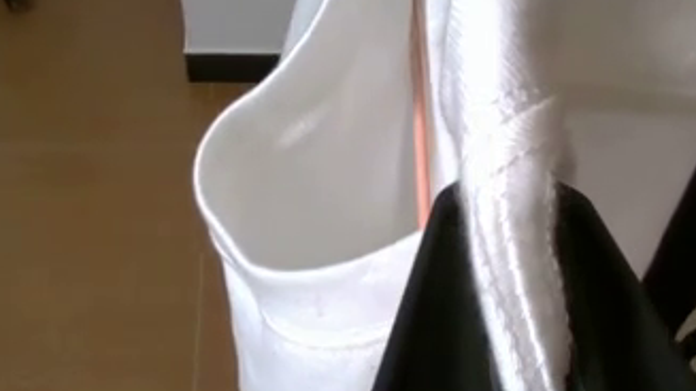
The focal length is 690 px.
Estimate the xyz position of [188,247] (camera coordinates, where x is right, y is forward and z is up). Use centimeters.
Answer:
(-32.4, 149.9, -11.1)

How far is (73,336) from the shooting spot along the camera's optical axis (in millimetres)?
1337

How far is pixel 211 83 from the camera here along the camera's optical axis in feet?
6.106

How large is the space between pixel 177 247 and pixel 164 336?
21.6cm

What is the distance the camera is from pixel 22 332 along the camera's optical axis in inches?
52.75

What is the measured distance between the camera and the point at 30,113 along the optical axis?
1.734 m

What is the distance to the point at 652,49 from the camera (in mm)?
142

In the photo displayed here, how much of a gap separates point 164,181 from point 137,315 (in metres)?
0.354

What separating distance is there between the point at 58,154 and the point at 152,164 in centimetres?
20.0

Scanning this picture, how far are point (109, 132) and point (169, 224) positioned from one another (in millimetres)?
320

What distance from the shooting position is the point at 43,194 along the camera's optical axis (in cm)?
156.9

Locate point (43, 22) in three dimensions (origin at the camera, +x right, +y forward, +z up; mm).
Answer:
(-788, 1973, 454)

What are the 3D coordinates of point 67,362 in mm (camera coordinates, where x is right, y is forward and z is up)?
(-494, 1302, -302)

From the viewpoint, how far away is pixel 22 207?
1.539 meters

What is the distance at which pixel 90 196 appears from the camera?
1572mm

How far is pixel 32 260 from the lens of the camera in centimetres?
145.2

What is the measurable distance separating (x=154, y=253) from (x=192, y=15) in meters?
0.611

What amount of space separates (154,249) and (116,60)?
63.8 centimetres
